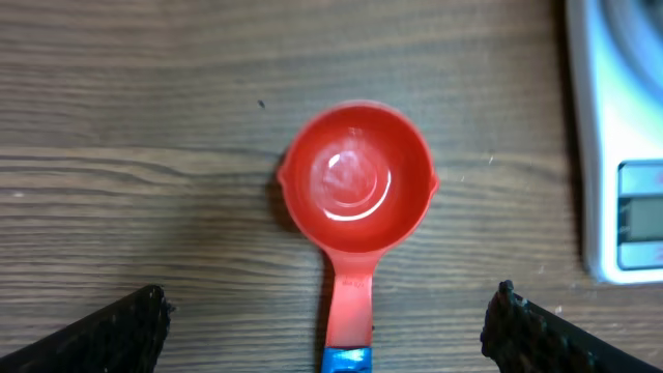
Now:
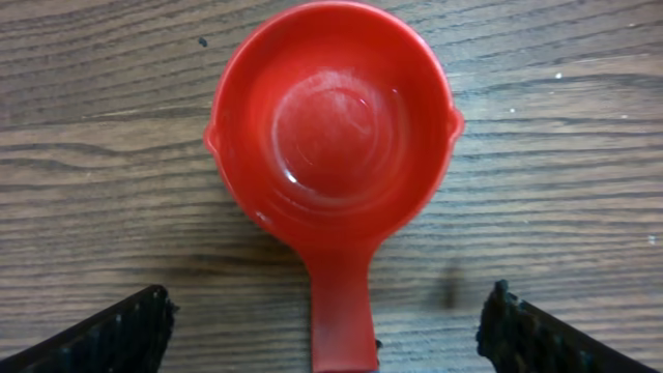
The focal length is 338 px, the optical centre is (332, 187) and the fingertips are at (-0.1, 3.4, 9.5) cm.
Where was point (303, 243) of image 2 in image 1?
[333, 251]
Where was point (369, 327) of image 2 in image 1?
[369, 314]
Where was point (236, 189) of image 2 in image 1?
[294, 211]
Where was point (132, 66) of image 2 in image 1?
[205, 113]
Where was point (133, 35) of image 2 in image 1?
[209, 92]
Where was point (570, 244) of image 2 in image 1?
[494, 269]
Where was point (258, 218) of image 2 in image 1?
[307, 231]
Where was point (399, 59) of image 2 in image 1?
[401, 140]
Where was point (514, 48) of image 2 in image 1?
[465, 139]
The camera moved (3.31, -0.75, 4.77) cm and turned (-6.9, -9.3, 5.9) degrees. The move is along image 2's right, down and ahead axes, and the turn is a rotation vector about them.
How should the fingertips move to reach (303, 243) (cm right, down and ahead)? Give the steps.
Same point in image 1: (333, 251)
Lens distortion: small
Corrected for the turn = (333, 251) rotated by (6.9, 9.3, -5.9) degrees = (392, 207)
Disparity in x = 392 - 303 = 89 px
Pixels from centre = 392 - 332 = 60 px
Depth = (focal length * move right - pixels from centre * move ahead) / disparity = (338 * 3.31 - 60 * 4.77) / 89 = (1118.78 - 286.2) / 89 = 832.58 / 89 = 9.4 cm
Right of the camera = (x - centre x) * depth / focal length = (303 - 332) * 9.4 / 338 = -0.8 cm
Down from the camera = (y - centre y) * depth / focal length = (243 - 187) * 9.4 / 338 = 1.6 cm
From the fingertips = (right, down, depth) - fingertips = (-0.8, 1.6, 9.4) - (-0.1, 3.4, 9.5) = (-0.7, -1.8, -0.1) cm
Between the fingers? maybe
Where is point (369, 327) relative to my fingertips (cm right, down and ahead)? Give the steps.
Same point in image 1: (369, 314)
Lens distortion: small
Corrected for the turn = (369, 314) rotated by (6.9, 9.3, -5.9) degrees = (435, 266)
Disparity in x = 435 - 369 = 66 px
Pixels from centre = 435 - 332 = 103 px
Depth = (focal length * move right - pixels from centre * move ahead) / disparity = (338 * 3.31 - 103 * 4.77) / 66 = (1118.78 - 491.31) / 66 = 627.47 / 66 = 9.5 cm
Right of the camera = (x - centre x) * depth / focal length = (369 - 332) * 9.5 / 338 = 1.0 cm
Down from the camera = (y - centre y) * depth / focal length = (327 - 187) * 9.5 / 338 = 3.9 cm
From the fingertips = (right, down, depth) - fingertips = (1.0, 3.9, 9.5) - (-0.1, 3.4, 9.5) = (1.1, 0.5, 0.0) cm
Between the fingers? yes
